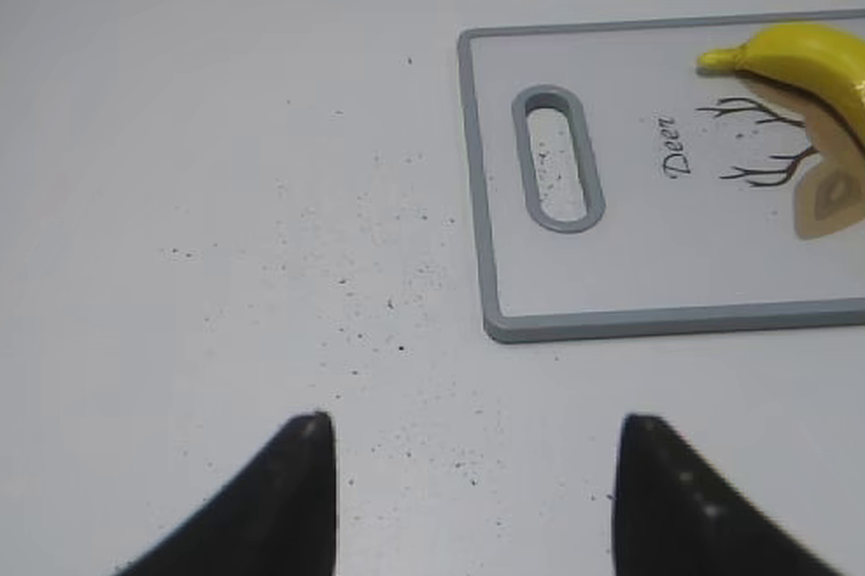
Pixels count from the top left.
how far is the cutting board at x=687, y=202 off the gripper centerline, left or right?
a. 11 cm to the left
b. 11 cm to the right
Answer:
b
Move the jaws to point at the banana at x=850, y=74: how far each way?
a. 19 cm to the left; 0 cm up
b. 19 cm to the right; 0 cm up
Answer:
b
